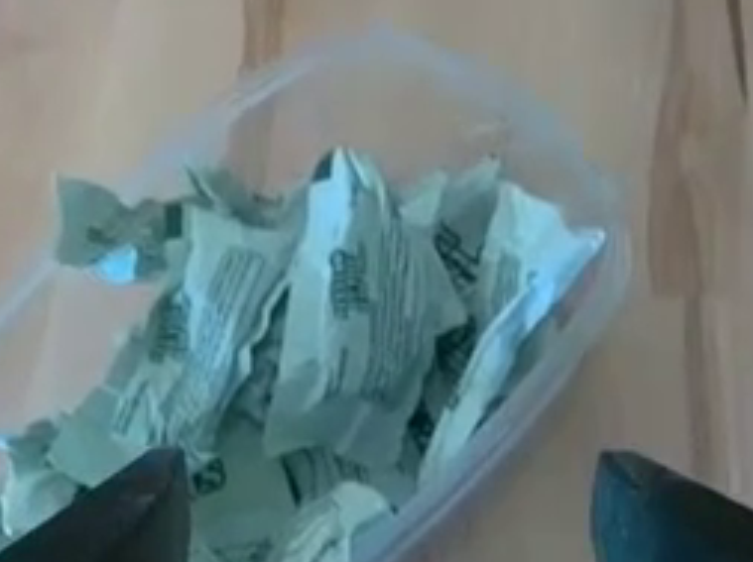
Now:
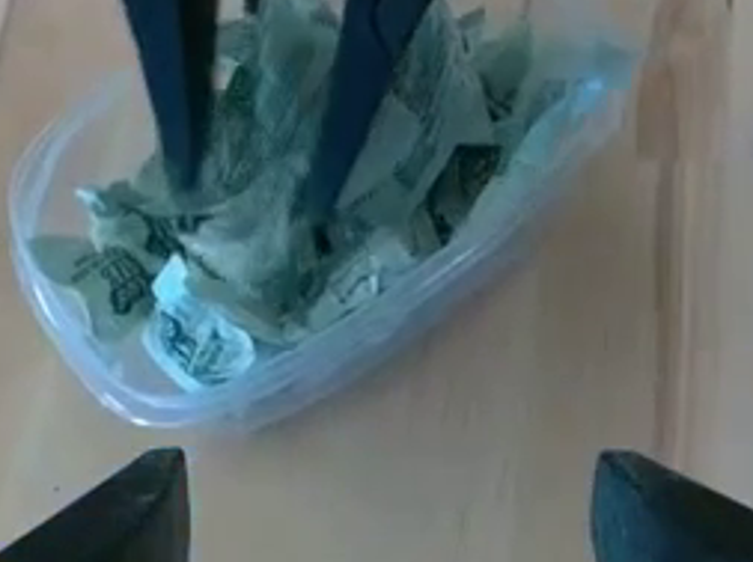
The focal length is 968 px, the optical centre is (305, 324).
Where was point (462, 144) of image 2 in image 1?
[442, 333]
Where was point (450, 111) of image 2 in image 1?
[421, 296]
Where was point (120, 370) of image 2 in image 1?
out of view
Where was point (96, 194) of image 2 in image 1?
[9, 442]
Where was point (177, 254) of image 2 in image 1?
hidden
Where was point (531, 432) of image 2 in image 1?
out of view
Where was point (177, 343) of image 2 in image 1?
out of view
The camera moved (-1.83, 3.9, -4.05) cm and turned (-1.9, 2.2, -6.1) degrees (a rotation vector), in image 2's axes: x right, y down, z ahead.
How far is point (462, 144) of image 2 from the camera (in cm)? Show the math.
In image 1: (442, 333)
Lens distortion: small
Corrected for the turn = (442, 333) rotated by (1.9, -2.2, 6.1) degrees = (404, 313)
Shift in y = 313 − 144 = 169 px
Pixels from centre = 313 − 324 = -11 px
Depth = (focal length × move down − pixels from centre × move ahead) ÷ shift = (968 × 3.9 − (-11) × (-4.05)) ÷ 169 = (3775.2 − 44.55) ÷ 169 = 3730.65 ÷ 169 = 22.1 cm
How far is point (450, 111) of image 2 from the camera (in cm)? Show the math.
In image 1: (421, 296)
Lens distortion: small
Corrected for the turn = (421, 296) rotated by (1.9, -2.2, 6.1) degrees = (388, 275)
Shift in y = 275 − 111 = 164 px
Pixels from centre = 275 − 324 = -49 px
Depth = (focal length × move down − pixels from centre × move ahead) ÷ shift = (968 × 3.9 − (-49) × (-4.05)) ÷ 164 = (3775.2 − 198.45) ÷ 164 = 3576.75 ÷ 164 = 21.8 cm
